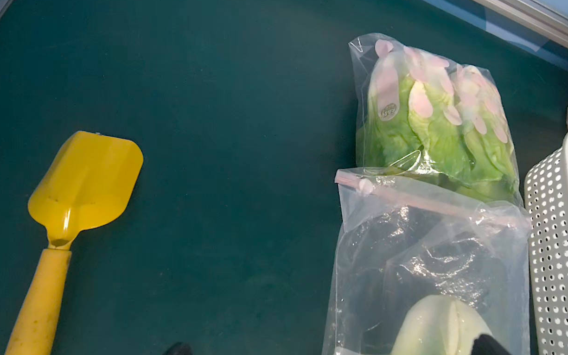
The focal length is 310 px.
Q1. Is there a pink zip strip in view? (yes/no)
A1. yes

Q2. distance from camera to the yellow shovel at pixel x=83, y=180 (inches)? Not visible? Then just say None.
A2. About 10.4 inches.

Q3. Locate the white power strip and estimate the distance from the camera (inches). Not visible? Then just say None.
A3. None

